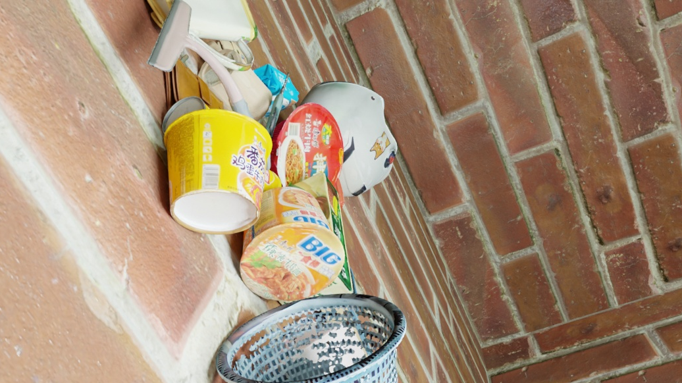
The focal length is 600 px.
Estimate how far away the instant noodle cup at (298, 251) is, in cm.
89.4
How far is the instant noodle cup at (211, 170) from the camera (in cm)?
75.7
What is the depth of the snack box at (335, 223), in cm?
102.2
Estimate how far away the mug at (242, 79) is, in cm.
102.1
